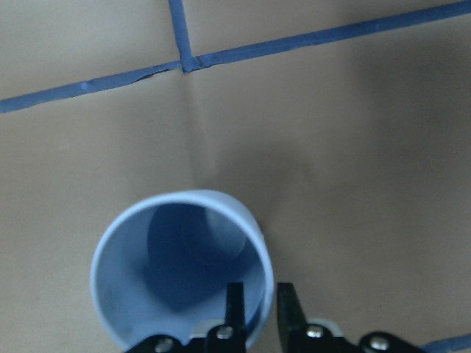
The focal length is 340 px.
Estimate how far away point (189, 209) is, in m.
0.23
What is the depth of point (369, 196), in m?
0.24
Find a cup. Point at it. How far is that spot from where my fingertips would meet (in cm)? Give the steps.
Where the fingertips would meet: at (263, 299), depth: about 16.0 cm
Cup: at (167, 259), depth: about 19.9 cm
Forward = object depth - fingertip depth = 19.9 - 16.0 = 3.9 cm
Right of the fingertips: about -5.3 cm
Down from the fingertips: about -1.0 cm
Distance = sqrt(forward^2 + right^2 + down^2) = sqrt(3.9^2 + (-5.3)^2 + (-1.0)^2) = 6.7 cm
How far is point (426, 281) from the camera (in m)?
0.24
